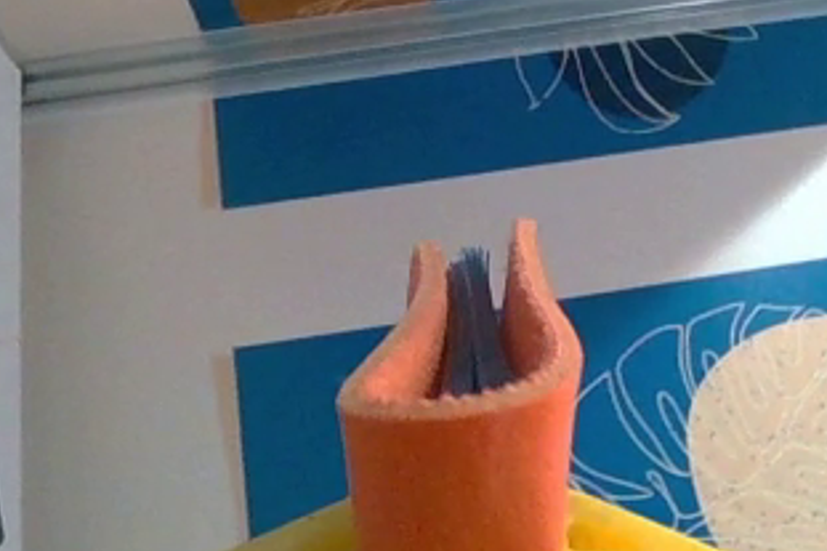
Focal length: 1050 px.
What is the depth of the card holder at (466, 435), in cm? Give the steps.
Physical size ~ 1.2 cm
Opposite edges: (354, 507), (567, 507)
Size in pixels = 567 - 354 = 213 px
Distance from the camera = focal length * physical size / size in pixels = 1050 * 1.2 / 213 = 5.9 cm
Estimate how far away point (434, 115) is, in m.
0.860
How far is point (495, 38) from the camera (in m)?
0.876
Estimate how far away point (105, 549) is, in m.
0.716
